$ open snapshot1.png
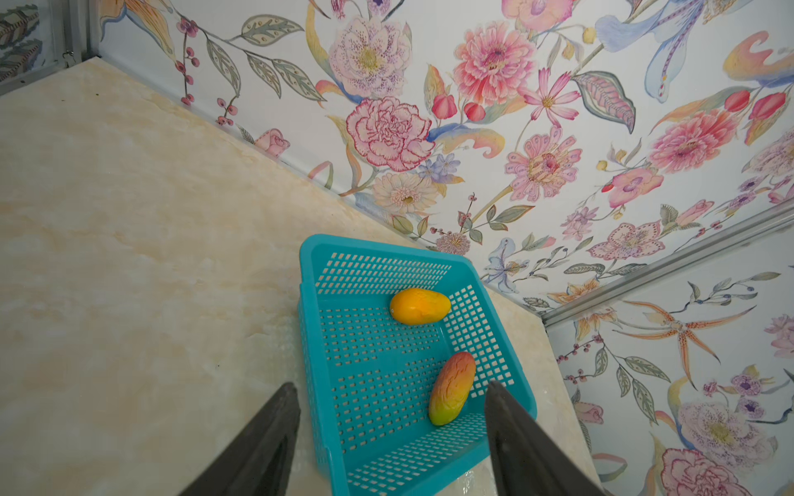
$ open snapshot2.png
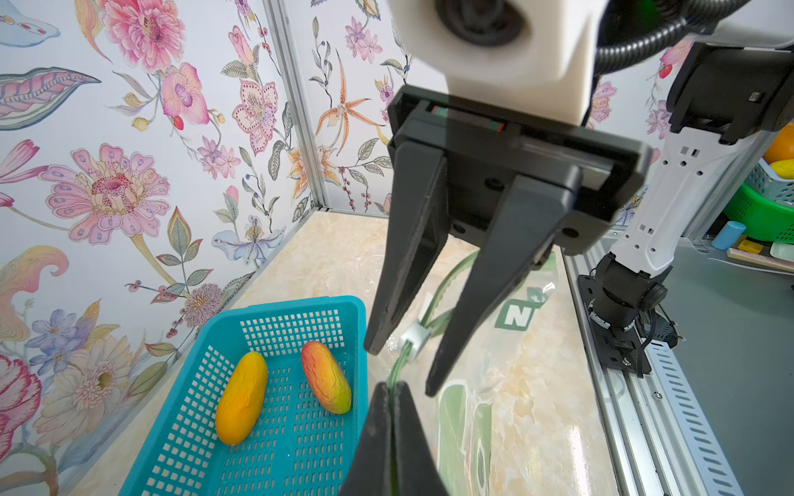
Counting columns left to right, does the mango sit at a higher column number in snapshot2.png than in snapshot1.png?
no
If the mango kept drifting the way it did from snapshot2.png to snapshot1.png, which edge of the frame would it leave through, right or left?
right
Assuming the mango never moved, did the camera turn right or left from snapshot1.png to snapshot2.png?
right
